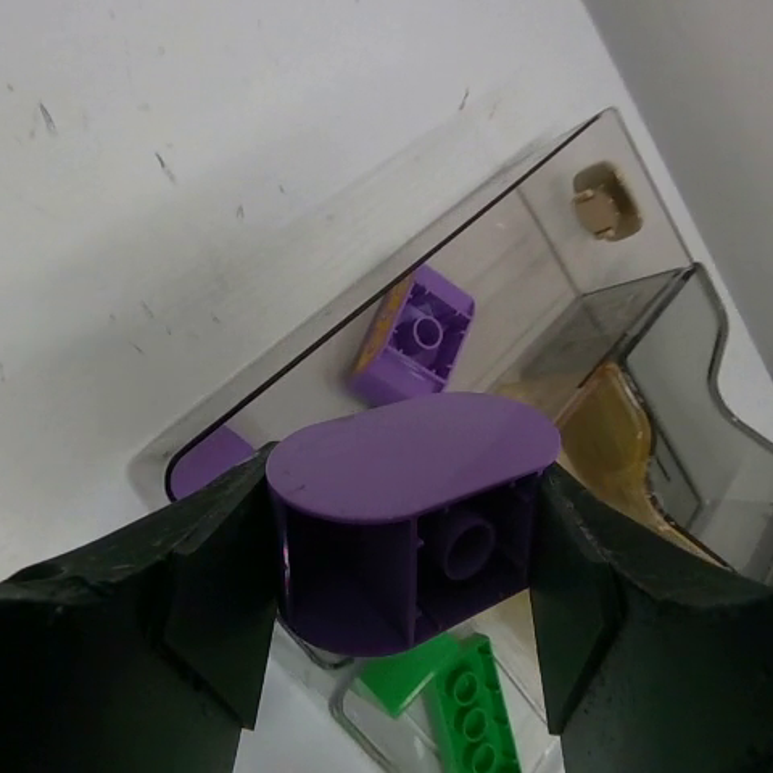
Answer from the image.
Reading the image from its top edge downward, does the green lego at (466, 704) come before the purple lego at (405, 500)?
No
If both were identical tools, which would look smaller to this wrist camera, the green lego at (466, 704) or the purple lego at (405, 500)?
The green lego
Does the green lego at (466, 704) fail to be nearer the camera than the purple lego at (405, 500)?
Yes
